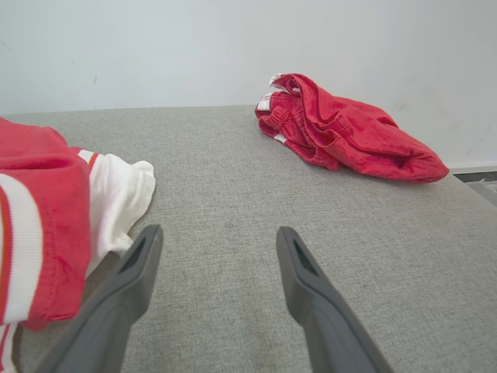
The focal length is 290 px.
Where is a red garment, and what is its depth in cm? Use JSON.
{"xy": [338, 130], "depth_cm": 26.4}
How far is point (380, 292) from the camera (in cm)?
18.3
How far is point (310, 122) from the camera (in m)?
0.275
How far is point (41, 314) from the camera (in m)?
0.110
